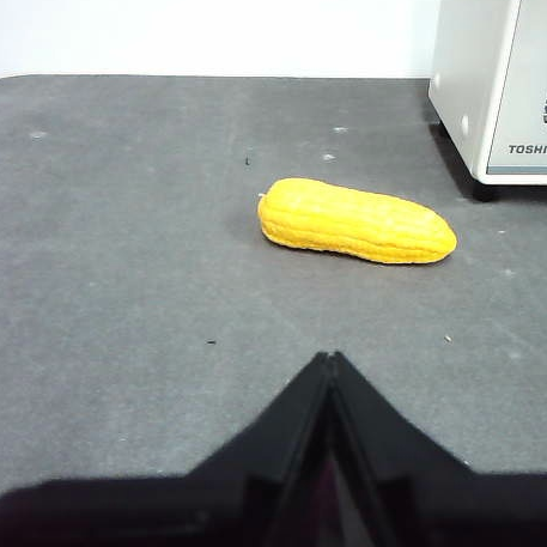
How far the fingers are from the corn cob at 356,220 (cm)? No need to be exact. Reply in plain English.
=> 24 cm in a straight line.
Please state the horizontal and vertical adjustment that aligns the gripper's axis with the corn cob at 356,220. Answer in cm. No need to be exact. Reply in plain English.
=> Go 2 cm right and 3 cm down.
